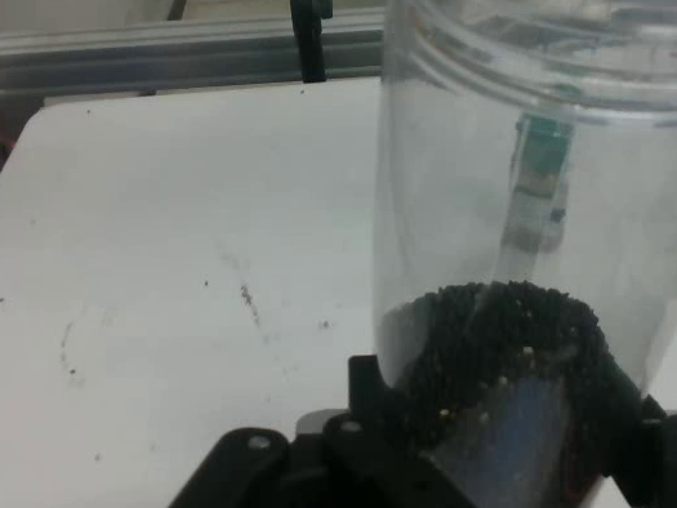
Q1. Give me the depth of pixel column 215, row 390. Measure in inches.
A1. 17.8

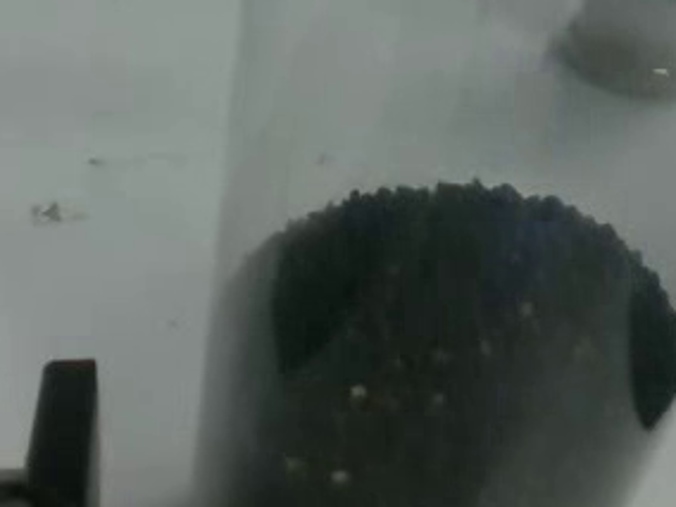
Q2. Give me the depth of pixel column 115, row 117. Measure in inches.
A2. 12.9

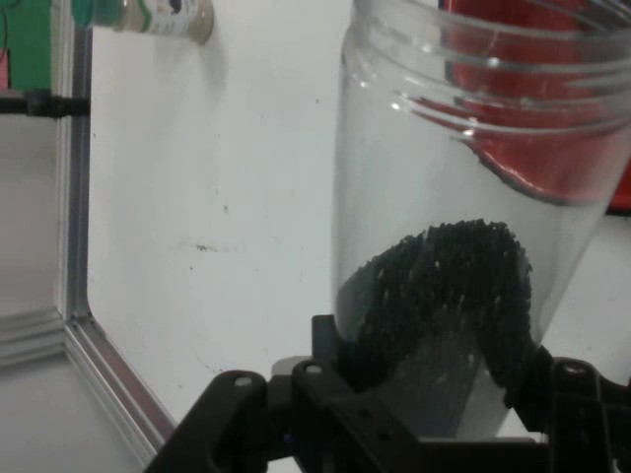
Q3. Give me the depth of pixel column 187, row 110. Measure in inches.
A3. 21.1

